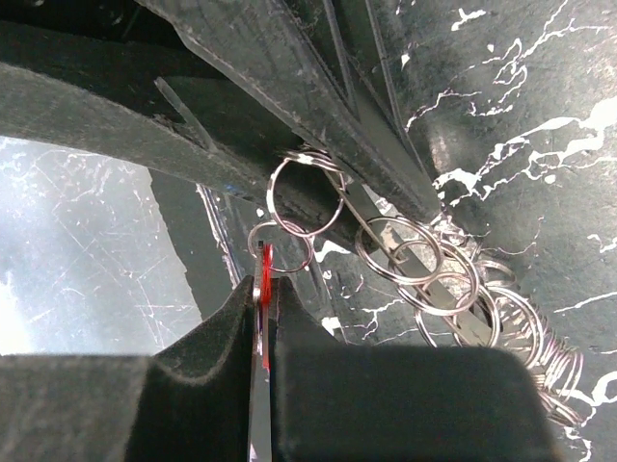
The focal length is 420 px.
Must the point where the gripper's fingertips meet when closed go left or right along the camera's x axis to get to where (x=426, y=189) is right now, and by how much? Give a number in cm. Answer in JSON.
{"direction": "right", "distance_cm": 4.7}

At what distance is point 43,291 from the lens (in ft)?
1.565

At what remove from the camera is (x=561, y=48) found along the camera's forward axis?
0.200m

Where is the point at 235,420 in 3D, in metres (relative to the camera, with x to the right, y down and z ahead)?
(-0.012, 0.030, 0.066)

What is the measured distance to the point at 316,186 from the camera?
114mm

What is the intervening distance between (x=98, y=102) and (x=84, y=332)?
0.450 metres

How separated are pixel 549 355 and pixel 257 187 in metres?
0.211

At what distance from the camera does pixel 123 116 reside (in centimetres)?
8.8

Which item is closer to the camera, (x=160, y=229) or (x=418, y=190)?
(x=418, y=190)

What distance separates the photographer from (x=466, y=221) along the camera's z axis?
0.782ft

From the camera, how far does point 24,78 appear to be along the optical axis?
0.245 ft

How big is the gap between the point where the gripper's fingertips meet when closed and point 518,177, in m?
0.151

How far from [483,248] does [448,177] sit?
4.4 centimetres

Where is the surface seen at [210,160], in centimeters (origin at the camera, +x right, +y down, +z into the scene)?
(-2.3, -1.7, 9.9)

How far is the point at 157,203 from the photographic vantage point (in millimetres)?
348

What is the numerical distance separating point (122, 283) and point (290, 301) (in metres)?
0.337

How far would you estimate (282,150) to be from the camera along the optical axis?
11.2 centimetres

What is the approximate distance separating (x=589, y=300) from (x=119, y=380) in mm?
248

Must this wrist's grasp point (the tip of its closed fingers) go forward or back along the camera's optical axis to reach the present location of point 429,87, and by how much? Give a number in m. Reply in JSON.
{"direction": "forward", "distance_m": 0.082}

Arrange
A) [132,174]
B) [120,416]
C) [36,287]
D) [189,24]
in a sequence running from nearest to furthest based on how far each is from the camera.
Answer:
[120,416] < [189,24] < [132,174] < [36,287]

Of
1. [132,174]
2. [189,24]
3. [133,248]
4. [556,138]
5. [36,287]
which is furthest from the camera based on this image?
[36,287]

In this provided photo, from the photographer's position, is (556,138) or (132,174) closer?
(556,138)

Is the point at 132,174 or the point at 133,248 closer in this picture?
the point at 132,174

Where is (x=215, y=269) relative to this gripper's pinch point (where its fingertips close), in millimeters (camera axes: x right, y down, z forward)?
(-60, 12, 187)

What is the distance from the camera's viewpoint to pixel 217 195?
1.045 feet

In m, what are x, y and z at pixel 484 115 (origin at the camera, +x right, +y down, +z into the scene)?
(0.091, -0.060, 0.221)

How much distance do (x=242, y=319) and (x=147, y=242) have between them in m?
0.296
